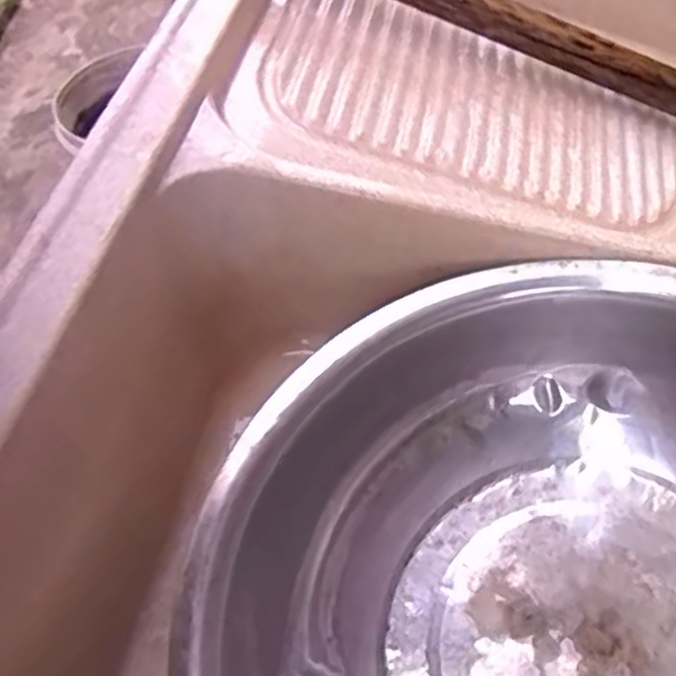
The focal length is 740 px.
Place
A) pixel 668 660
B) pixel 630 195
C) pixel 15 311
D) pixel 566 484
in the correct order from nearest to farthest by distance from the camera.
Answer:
pixel 15 311, pixel 668 660, pixel 566 484, pixel 630 195

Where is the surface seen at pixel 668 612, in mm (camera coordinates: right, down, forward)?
(207, 172, 435)

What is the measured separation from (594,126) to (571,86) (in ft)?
0.161

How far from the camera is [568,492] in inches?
19.43

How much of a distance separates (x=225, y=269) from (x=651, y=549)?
1.099ft

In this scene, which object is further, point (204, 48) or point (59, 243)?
point (204, 48)

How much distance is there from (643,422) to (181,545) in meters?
0.317

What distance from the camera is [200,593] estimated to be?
38.2 centimetres

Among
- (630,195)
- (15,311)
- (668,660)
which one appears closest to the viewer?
(15,311)

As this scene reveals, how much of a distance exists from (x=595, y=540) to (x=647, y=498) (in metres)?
0.047

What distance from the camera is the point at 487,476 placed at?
0.507 metres

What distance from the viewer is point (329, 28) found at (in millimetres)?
590

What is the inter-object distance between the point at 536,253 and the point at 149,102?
0.253 metres

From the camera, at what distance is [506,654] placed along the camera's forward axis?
44.0cm

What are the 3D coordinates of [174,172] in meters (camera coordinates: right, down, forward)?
(-0.093, -0.096, 0.456)

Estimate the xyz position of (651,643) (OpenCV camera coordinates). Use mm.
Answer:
(192, 187, 426)

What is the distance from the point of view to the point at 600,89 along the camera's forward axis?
0.609 m

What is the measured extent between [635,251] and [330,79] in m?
0.254

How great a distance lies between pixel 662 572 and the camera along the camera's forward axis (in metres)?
0.449

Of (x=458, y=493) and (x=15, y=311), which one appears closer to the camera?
(x=15, y=311)

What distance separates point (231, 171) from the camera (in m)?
0.465

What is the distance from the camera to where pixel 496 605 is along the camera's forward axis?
45.8cm
